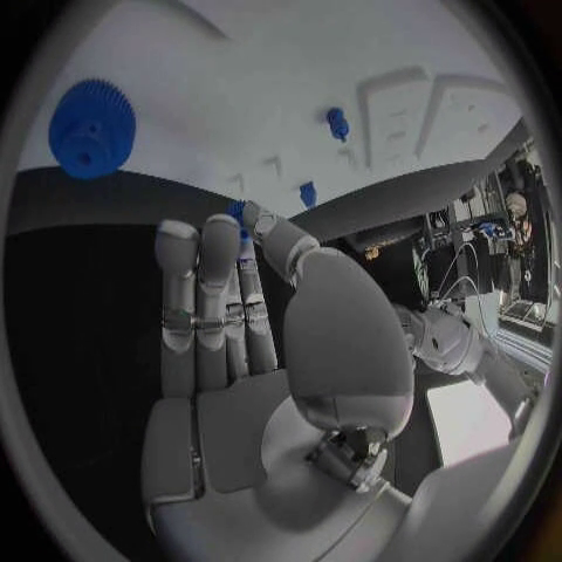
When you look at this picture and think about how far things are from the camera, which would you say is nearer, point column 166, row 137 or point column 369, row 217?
point column 166, row 137
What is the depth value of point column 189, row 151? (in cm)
9.5 cm
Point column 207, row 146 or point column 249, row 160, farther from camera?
point column 249, row 160
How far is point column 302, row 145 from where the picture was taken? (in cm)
12.1 cm
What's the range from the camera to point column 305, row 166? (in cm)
15.1 cm
